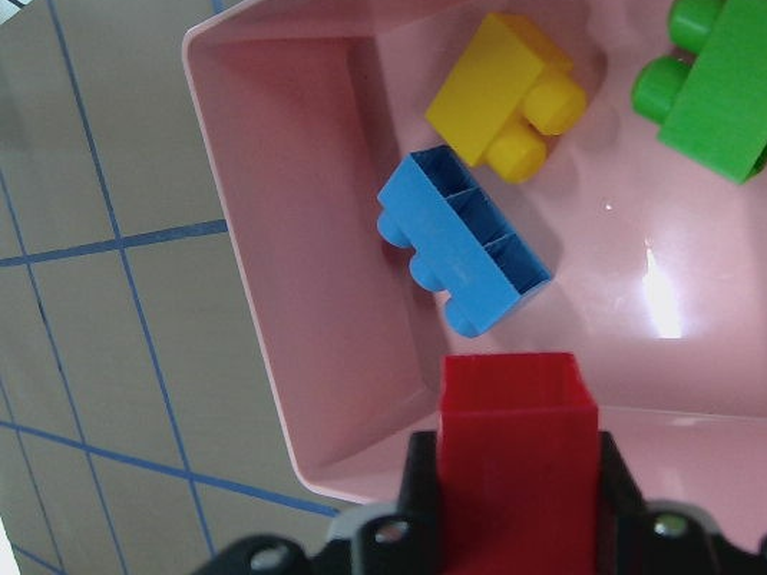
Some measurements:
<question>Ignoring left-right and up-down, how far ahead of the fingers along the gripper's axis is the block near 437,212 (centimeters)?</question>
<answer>18.7</answer>
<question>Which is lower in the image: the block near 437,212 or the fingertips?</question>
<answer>the fingertips</answer>
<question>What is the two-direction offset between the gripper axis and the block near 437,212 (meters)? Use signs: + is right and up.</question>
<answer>(-0.025, 0.047)</answer>
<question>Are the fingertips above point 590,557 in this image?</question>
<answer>yes</answer>
